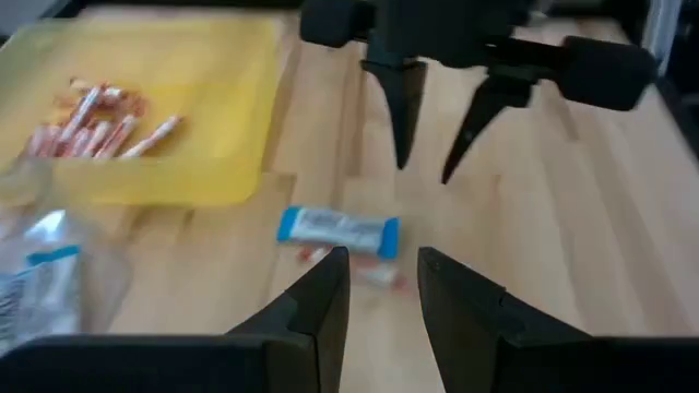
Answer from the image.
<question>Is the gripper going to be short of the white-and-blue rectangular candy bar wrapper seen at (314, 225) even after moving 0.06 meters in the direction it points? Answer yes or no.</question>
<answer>Yes</answer>
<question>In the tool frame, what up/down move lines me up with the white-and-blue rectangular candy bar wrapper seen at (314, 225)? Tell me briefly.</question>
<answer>It's 2.3 inches down in the gripper's frame.</answer>
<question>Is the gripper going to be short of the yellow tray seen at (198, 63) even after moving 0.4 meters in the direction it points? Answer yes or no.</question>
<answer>No</answer>
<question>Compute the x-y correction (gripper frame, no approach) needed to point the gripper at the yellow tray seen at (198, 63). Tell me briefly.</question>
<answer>Go 7.3 inches left and 2.5 inches up.</answer>
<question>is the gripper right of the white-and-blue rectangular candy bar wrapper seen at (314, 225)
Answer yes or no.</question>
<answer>Yes</answer>
